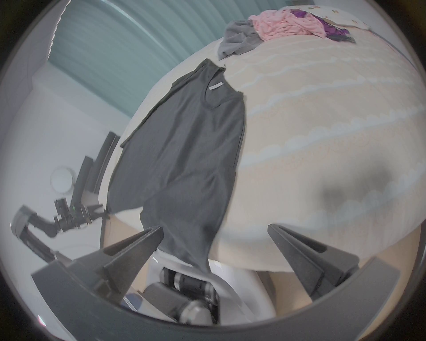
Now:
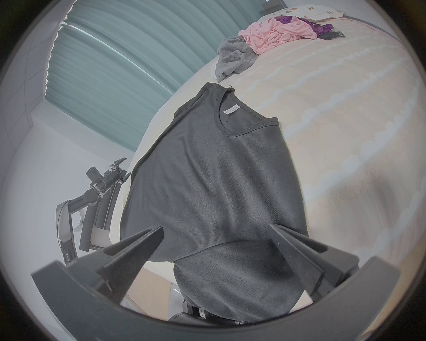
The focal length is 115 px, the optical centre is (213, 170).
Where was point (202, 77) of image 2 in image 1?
[208, 52]
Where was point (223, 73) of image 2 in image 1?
[224, 52]
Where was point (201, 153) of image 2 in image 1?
[183, 122]
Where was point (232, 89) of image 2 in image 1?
[224, 69]
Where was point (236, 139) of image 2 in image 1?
[209, 111]
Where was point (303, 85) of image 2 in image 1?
[284, 73]
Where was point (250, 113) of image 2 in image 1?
[227, 90]
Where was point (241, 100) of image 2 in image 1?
[226, 79]
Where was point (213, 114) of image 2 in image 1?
[202, 89]
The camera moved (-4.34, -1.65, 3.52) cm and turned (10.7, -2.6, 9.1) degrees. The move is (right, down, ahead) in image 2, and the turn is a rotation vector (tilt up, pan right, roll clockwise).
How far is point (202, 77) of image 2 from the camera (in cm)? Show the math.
Match in image 1: (208, 52)
Lens distortion: too large to triangulate
Depth by eye: about 59.8 cm
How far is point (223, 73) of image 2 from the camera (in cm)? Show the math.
Match in image 1: (224, 52)
Lens distortion: too large to triangulate
Depth by eye: about 30.5 cm
